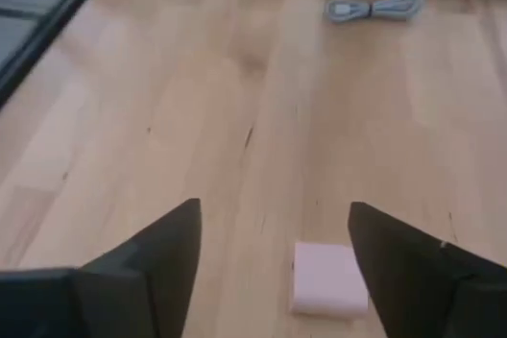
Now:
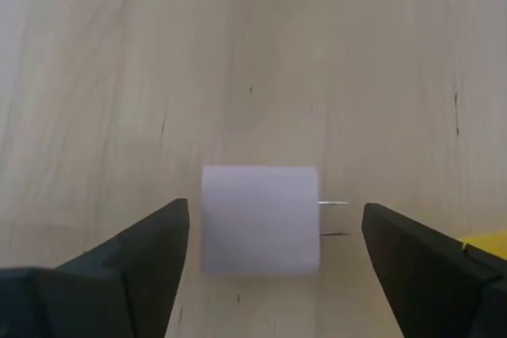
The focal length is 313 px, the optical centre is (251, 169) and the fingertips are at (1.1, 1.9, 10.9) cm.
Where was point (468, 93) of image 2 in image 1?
[458, 214]
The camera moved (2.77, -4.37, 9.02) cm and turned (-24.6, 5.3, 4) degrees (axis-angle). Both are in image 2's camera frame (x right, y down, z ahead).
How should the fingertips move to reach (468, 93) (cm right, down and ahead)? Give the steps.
In image 1: (458, 214)
Lens distortion: small
With the camera's turn undone = (458, 214) rotated by (24.6, -5.3, -4) degrees = (424, 64)
Shift in x = 424 - 468 = -44 px
Pixels from centre = 424 - 251 = 173 px
Depth = (focal length · move right - pixels from centre · move ahead) / shift = (313 · 2.77 - 173 · 9.02) / (-44) = (867.01 - 1560.46) / (-44) = -693.45 / (-44) = 15.8 cm
Right of the camera ≈ 11.1 cm
Down from the camera ≈ -3.9 cm
Offset = (right, down, depth) - fingertips = (11.1, -3.9, 15.8) - (1.1, 1.9, 10.9) = (10.0, -5.8, 4.9) cm
Would closing now pinch that exact spot? no
